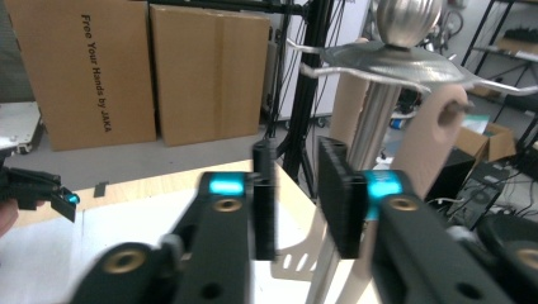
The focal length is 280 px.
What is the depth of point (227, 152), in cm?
198.4
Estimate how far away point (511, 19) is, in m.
2.47
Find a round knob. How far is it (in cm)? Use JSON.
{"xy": [407, 17], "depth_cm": 14.1}
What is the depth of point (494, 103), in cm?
236.8
